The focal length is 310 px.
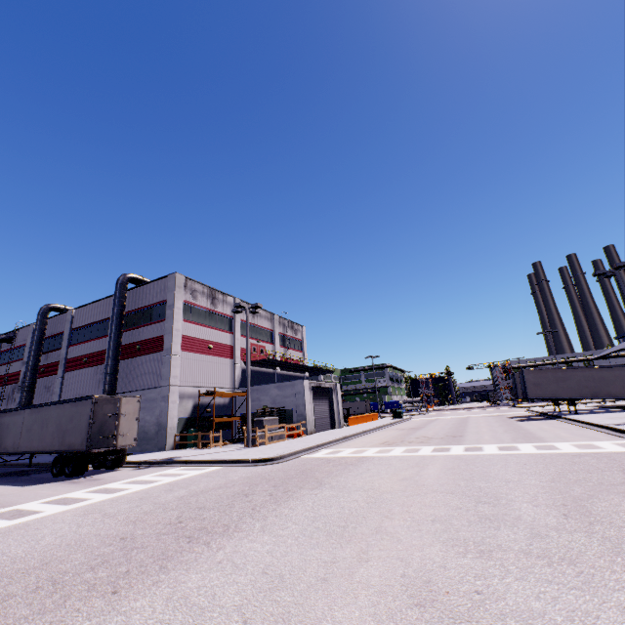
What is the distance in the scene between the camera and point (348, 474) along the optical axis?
11281 mm

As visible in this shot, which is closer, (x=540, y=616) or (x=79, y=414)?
(x=540, y=616)

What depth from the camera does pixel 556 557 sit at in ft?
14.6

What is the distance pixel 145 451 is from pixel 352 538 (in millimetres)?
24814

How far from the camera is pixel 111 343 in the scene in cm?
2728

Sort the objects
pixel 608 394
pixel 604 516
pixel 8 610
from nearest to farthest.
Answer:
pixel 8 610, pixel 604 516, pixel 608 394

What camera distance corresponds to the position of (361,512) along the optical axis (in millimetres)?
7051

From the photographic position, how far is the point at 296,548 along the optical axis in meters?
5.45

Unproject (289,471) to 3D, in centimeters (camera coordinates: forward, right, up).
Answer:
(1281, -94, -651)

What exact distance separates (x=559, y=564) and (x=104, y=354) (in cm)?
3541

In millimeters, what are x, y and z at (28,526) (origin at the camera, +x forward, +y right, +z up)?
(8055, -7312, -5525)

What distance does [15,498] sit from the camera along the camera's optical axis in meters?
11.9

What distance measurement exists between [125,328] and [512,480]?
32071 mm

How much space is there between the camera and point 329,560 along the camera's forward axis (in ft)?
16.1

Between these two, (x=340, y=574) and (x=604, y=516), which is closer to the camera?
(x=340, y=574)

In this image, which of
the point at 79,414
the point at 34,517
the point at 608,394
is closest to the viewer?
the point at 34,517

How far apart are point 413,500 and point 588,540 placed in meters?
3.44

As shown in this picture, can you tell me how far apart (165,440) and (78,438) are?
27.3ft

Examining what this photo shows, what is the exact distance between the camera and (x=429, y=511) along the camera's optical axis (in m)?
6.75

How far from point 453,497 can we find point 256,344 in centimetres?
3144

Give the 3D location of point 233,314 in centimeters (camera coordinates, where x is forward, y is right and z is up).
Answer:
(3453, -869, -27)

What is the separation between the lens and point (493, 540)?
512 cm
